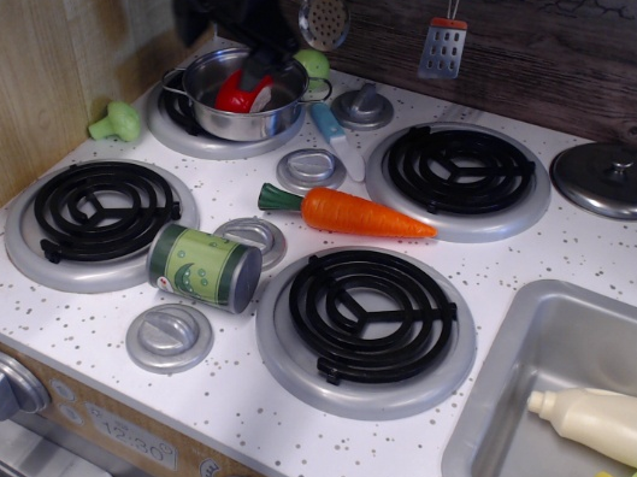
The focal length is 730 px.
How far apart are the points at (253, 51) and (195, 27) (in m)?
0.060
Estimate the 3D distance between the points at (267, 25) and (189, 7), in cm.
5.6
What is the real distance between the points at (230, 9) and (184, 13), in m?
0.045
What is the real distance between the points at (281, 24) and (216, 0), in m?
0.044
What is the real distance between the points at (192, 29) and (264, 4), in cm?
6.5
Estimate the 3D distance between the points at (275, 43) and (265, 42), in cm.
1.3
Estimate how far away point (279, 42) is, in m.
0.471
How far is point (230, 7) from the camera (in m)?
0.464
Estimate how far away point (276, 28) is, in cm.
47.3
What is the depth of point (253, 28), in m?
0.470
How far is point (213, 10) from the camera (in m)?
0.489
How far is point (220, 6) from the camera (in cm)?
46.9
